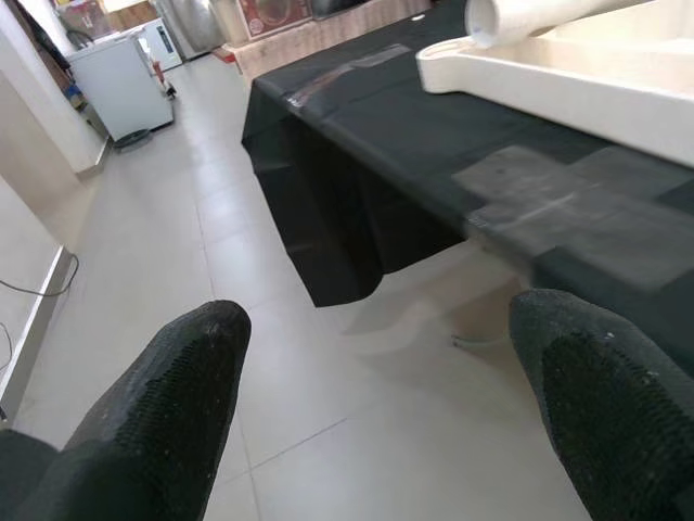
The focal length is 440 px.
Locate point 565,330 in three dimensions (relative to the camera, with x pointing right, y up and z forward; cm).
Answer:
(3.9, -1.2, 7.9)

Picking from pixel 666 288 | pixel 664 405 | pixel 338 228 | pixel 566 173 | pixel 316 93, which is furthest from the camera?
pixel 338 228

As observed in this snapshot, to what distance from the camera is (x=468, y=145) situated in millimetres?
368

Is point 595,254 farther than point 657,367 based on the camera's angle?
Yes

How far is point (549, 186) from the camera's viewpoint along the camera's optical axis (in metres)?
0.292

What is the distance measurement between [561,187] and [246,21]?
1.013 m

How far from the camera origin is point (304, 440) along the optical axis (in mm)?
972

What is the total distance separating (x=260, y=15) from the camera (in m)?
1.060

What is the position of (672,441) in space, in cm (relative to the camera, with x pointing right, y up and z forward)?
(4.4, -2.5, 6.0)

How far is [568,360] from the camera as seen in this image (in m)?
0.077

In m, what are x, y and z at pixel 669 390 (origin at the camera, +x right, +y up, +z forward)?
(0.045, -0.018, 0.062)

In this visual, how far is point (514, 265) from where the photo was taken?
26.3 centimetres

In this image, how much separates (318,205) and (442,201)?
0.539 meters

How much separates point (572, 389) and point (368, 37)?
0.889 meters

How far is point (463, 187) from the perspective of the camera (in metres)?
0.324

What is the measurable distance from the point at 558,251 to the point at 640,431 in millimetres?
201

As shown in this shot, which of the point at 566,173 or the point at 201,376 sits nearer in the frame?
the point at 201,376

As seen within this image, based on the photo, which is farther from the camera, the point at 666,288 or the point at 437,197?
the point at 437,197

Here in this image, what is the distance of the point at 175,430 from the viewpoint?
0.066 meters

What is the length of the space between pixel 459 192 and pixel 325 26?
964 millimetres

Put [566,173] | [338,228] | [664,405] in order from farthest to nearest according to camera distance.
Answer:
1. [338,228]
2. [566,173]
3. [664,405]

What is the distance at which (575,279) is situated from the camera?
0.229m

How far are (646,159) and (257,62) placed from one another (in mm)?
994
